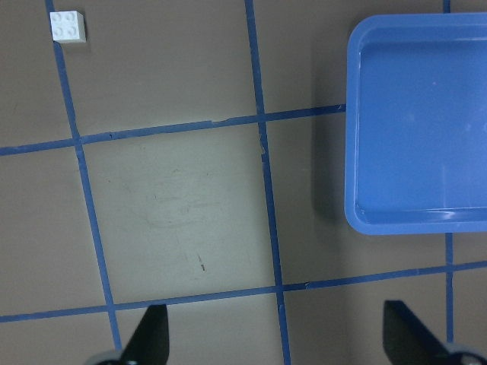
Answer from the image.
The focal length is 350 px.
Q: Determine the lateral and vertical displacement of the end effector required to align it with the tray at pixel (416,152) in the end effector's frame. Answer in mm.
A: The in-plane displacement from the gripper axis to the tray at pixel (416,152) amounts to 209 millimeters to the right and 64 millimeters up.
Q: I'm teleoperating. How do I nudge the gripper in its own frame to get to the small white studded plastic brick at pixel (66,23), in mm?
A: It's 226 millimeters to the left, 218 millimeters up and 281 millimeters forward in the gripper's frame.
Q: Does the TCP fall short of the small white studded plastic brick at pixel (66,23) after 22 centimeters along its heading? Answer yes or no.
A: yes
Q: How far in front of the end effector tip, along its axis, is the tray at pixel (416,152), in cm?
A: 31.3 centimeters.
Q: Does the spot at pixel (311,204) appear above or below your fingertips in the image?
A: The spot at pixel (311,204) appears above the fingertips in the image.
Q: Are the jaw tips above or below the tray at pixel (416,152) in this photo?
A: The jaw tips appear below the tray at pixel (416,152) in the photo.
